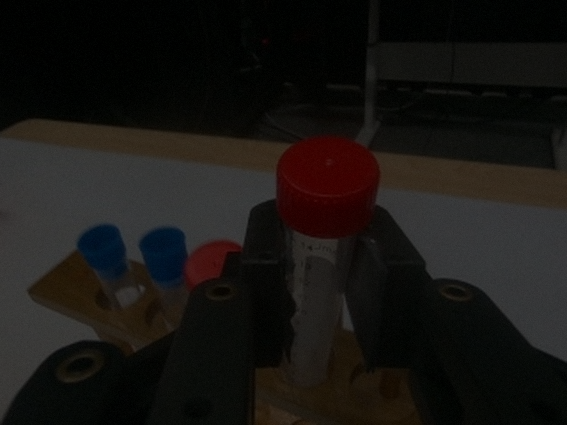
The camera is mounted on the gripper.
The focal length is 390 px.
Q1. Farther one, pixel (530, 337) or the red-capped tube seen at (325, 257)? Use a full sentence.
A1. Comparing the red-capped tube seen at (325, 257) and pixel (530, 337), the more distant object is pixel (530, 337).

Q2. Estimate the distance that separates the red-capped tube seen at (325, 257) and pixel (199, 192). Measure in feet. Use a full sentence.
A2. From the red-capped tube seen at (325, 257) to pixel (199, 192) it is 1.0 feet.

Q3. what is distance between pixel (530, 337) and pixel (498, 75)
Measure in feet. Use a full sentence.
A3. The direct distance between pixel (530, 337) and pixel (498, 75) works out to 4.9 feet.

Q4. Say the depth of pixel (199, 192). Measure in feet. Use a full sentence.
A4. Looking through the camera, pixel (199, 192) is about 1.3 feet away.

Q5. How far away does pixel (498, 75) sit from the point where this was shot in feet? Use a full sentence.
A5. Along the camera's viewing axis, pixel (498, 75) is 4.7 feet out.

